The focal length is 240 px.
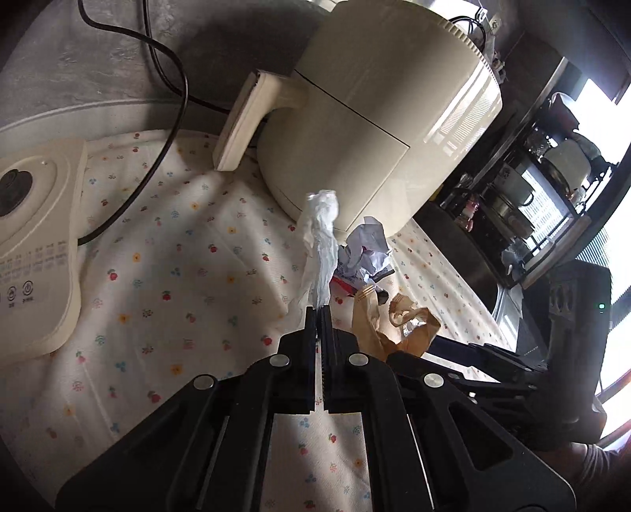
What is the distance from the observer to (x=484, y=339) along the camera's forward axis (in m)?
0.293

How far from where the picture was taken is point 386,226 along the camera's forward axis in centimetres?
28.8

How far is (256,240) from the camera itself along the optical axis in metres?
0.212

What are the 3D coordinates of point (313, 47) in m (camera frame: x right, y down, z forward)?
(-0.002, -0.216, 0.188)

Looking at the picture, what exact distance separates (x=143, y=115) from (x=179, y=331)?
272 millimetres

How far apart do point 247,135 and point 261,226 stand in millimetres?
90

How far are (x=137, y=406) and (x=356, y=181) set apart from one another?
240mm

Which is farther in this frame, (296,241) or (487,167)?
(487,167)

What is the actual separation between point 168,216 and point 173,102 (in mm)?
181

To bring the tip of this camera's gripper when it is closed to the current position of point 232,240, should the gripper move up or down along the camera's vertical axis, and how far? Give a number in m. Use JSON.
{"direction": "up", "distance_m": 0.045}

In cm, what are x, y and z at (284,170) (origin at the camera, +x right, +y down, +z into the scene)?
(-3.2, -8.4, 23.7)

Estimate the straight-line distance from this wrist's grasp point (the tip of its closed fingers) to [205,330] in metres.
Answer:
0.079

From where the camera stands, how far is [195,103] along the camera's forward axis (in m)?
0.249

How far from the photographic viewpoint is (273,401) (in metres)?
0.065

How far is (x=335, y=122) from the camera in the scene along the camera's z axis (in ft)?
0.602

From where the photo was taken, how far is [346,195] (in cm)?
21.8

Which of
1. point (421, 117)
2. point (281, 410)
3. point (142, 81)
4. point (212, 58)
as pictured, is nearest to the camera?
point (281, 410)

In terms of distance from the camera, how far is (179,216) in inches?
7.50

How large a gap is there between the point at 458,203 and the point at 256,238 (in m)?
0.557

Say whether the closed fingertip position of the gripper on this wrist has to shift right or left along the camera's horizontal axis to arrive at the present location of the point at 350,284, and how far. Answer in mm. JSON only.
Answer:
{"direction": "right", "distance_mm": 33}

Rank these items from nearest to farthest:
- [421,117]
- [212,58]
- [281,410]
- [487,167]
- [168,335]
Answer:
1. [281,410]
2. [168,335]
3. [421,117]
4. [212,58]
5. [487,167]

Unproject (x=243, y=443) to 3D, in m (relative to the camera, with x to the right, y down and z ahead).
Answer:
(-0.017, 0.047, 0.043)

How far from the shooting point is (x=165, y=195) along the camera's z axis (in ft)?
0.628

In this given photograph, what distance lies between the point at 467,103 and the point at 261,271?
0.787ft

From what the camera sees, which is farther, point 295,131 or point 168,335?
point 295,131

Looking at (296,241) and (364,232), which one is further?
(296,241)

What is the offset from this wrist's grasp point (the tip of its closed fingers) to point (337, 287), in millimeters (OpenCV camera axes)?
(22, 0, 102)
